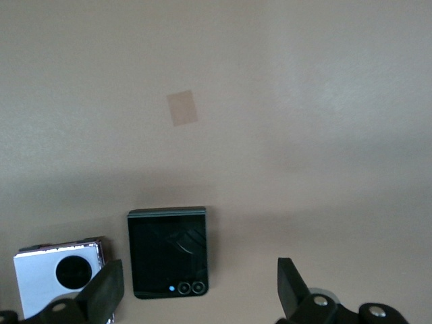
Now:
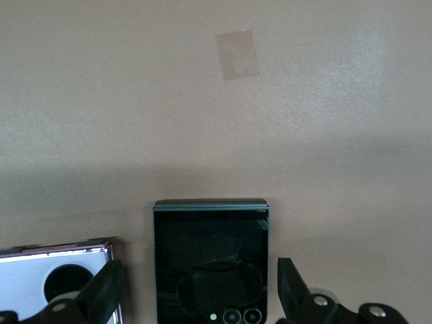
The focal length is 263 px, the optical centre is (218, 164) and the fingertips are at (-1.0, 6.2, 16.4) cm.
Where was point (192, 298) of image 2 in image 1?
[156, 276]
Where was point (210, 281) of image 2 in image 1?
[168, 264]
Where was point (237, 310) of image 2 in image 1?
[187, 283]
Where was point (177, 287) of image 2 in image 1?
[146, 269]
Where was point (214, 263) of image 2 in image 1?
[171, 251]
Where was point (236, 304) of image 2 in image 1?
[187, 279]
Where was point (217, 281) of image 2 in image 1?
[173, 264]
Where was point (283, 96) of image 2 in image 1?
[214, 138]
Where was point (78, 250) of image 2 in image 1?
[78, 245]
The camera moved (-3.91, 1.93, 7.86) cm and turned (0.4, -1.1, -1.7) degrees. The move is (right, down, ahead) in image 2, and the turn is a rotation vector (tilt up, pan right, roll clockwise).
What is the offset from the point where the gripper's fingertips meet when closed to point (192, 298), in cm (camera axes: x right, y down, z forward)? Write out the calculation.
Match in image 1: (156, 276)
Lens distortion: small
With the camera's turn undone = (156, 276) rotated by (-0.4, 1.1, 1.7) degrees = (158, 276)
Disparity in x = 158 - 192 = -34 px
Pixels from centre = 158 - 218 = -60 px
Depth = (focal length * move right - pixels from centre * move ahead) / disparity = (263 * (-3.91) - (-60) * 7.86) / (-34) = (-1028.33 - (-471.6)) / (-34) = -556.73 / (-34) = 16.4 cm
Right of the camera = (x - centre x) * depth / focal length = (192 - 218) * 16.4 / 263 = -1.6 cm
Down from the camera = (y - centre y) * depth / focal length = (298 - 164) * 16.4 / 263 = 8.4 cm
From the fingertips = (right, down, depth) - fingertips = (-1.6, 8.4, 16.4) - (-1.0, 6.2, 16.4) = (-0.6, 2.2, 0.0) cm
Between the fingers? no
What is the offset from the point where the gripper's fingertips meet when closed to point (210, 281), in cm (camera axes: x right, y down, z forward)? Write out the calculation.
Match in image 1: (168, 264)
Lens distortion: small
With the camera's turn undone = (168, 264) rotated by (-0.4, 1.1, 1.7) degrees = (170, 264)
Disparity in x = 170 - 210 = -40 px
Pixels from centre = 170 - 218 = -48 px
Depth = (focal length * move right - pixels from centre * move ahead) / disparity = (263 * (-3.91) - (-48) * 7.86) / (-40) = (-1028.33 - (-377.28)) / (-40) = -651.05 / (-40) = 16.3 cm
Right of the camera = (x - centre x) * depth / focal length = (210 - 218) * 16.3 / 263 = -0.5 cm
Down from the camera = (y - centre y) * depth / focal length = (281 - 164) * 16.3 / 263 = 7.3 cm
From the fingertips = (right, down, depth) - fingertips = (-0.5, 7.3, 16.3) - (-1.0, 6.2, 16.4) = (0.5, 1.1, -0.1) cm
Between the fingers? maybe
